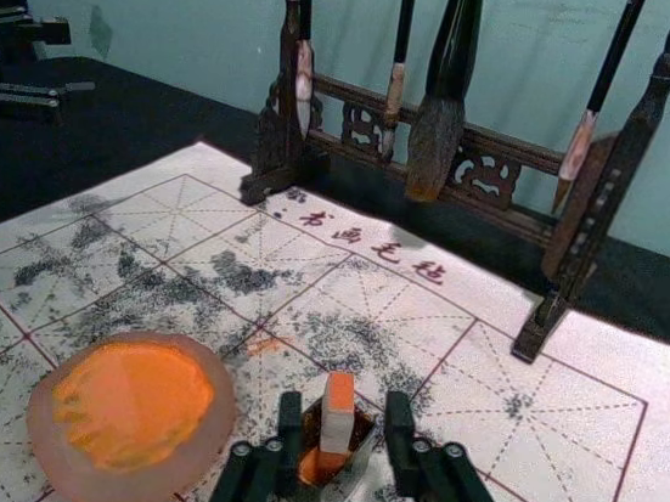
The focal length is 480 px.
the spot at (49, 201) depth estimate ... 40.4 centimeters
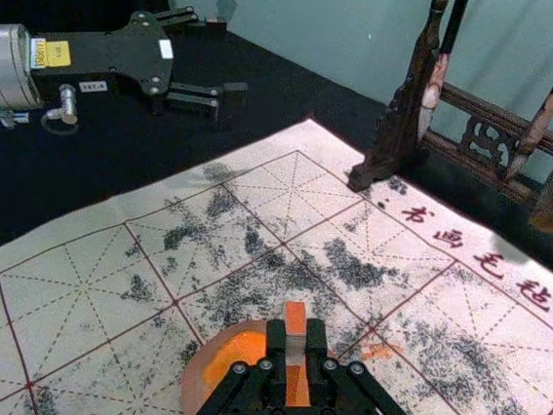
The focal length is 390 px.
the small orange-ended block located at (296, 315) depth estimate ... 15.2 centimeters
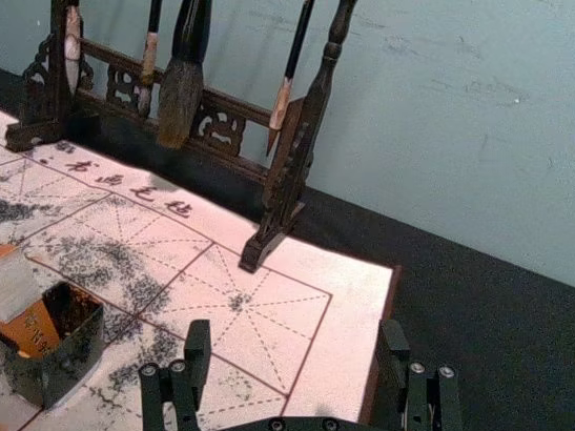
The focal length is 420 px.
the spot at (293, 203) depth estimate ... 34.3 centimeters
